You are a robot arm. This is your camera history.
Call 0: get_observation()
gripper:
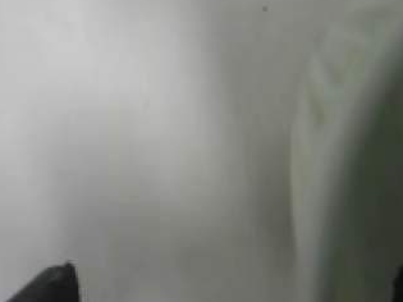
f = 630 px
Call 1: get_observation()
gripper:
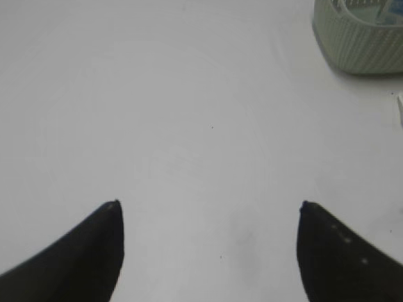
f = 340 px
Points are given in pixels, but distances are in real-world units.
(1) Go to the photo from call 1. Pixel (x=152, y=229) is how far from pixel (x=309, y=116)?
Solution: roughly 0.218 m
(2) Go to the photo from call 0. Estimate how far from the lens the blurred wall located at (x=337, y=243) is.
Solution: It's roughly 0.168 m from the lens.
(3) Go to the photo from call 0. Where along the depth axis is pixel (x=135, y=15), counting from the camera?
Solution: Estimated at 0.158 m.
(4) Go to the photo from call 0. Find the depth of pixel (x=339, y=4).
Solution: Depth: 0.154 m.
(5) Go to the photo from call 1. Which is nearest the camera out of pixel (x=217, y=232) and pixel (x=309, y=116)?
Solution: Pixel (x=217, y=232) is the nearer one.
